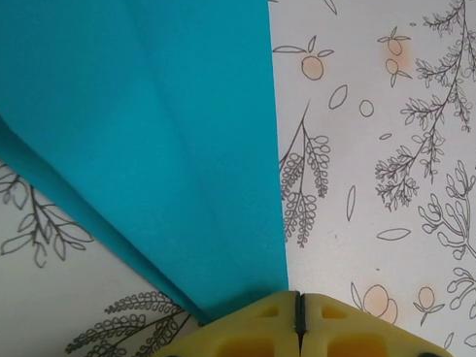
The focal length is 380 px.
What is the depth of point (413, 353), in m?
0.063
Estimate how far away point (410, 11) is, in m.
0.150
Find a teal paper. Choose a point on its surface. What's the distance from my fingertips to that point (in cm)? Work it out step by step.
Where the fingertips would meet: pixel (299, 313), depth ≈ 9.4 cm
Teal paper: pixel (125, 57), depth ≈ 8.7 cm
Forward = object depth - fingertip depth = 8.7 - 9.4 = -0.7 cm
Right of the fingertips ≈ -4.0 cm
Down from the fingertips ≈ -6.2 cm
Distance = √(forward² + right² + down²) = √((-0.7)² + (-4.0)² + (-6.2)²) = 7.4 cm
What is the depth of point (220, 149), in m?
0.095
